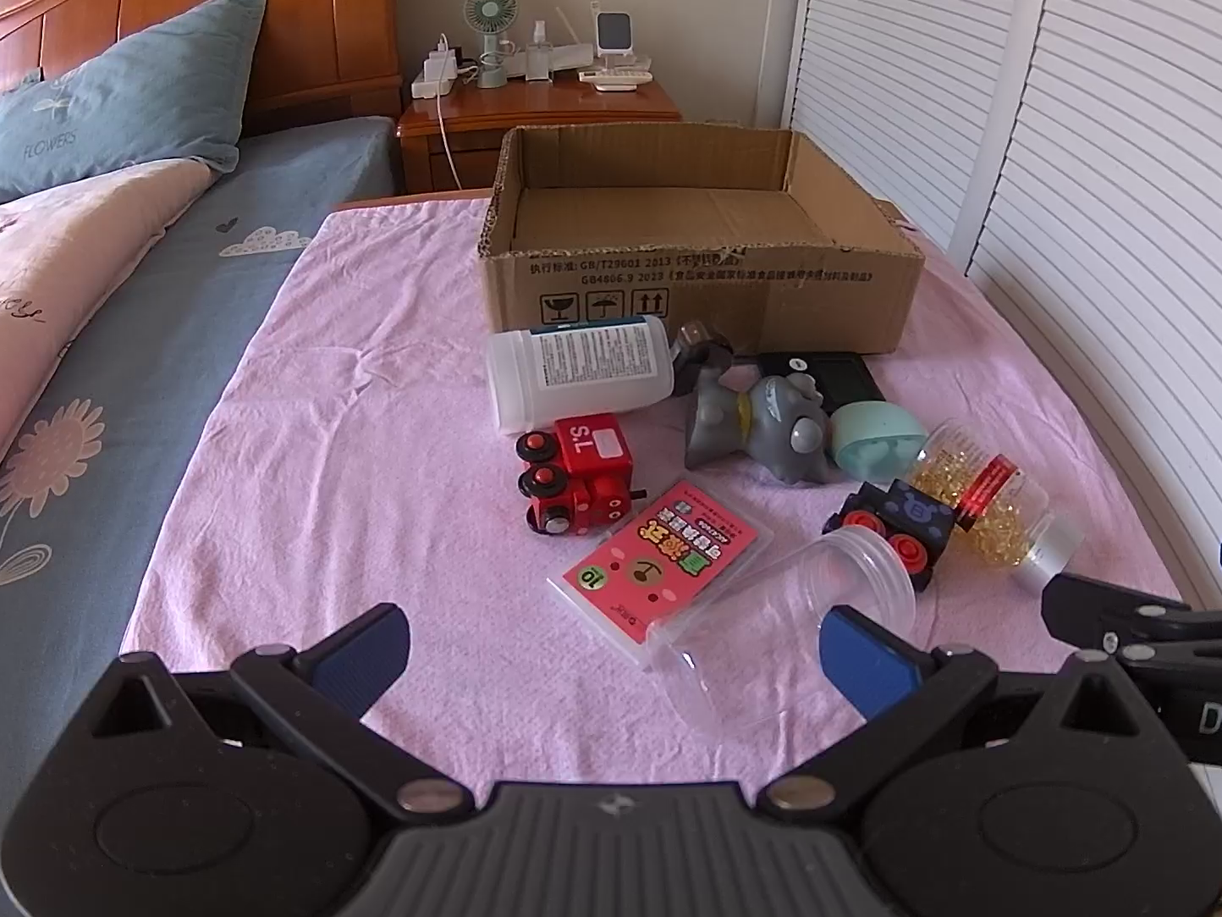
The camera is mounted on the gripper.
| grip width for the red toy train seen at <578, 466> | 5 cm |
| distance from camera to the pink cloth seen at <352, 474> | 30 cm |
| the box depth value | 32 cm |
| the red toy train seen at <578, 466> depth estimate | 27 cm |
